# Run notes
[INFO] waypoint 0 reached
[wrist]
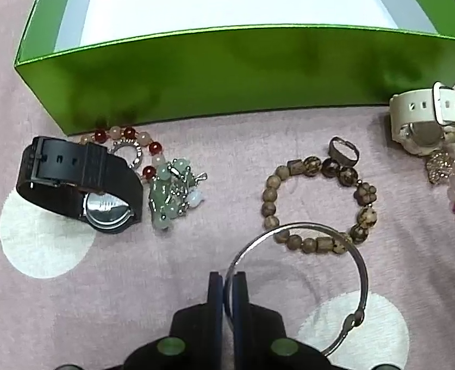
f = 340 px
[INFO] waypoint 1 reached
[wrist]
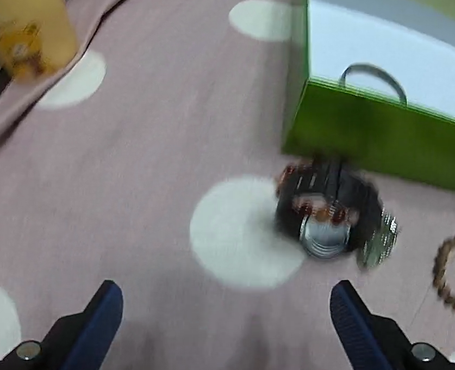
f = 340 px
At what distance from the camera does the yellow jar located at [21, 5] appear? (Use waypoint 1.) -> Approximately 0.182 m.
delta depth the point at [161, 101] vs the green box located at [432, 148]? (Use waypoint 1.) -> Approximately 0.057 m.
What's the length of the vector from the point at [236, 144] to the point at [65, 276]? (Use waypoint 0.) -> Approximately 0.128 m.
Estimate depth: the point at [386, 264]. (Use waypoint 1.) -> Approximately 0.193 m.
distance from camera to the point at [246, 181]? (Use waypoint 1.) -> Approximately 0.213 m.
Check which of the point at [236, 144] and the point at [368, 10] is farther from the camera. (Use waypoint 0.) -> The point at [368, 10].
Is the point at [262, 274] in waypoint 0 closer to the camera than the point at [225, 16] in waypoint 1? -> Yes.
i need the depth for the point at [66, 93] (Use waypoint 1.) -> Approximately 0.237 m.
